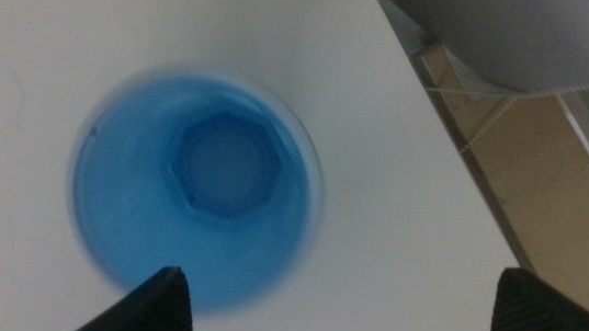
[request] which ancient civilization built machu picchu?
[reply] the inca
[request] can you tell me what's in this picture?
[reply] a blue cup seen from above on a pale surface, with a grey object and a brown area off to the right and dark gripper tips at the bottom.
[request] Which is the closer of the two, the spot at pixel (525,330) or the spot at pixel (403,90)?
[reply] the spot at pixel (525,330)
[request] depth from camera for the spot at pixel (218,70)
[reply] 20.8 centimeters
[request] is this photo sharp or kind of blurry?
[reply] it's kind of blurry, with soft edges throughout.
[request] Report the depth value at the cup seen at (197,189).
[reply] 21.4 centimeters
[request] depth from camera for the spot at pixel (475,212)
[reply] 22.0 centimeters
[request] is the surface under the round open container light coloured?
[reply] yes, it's pale
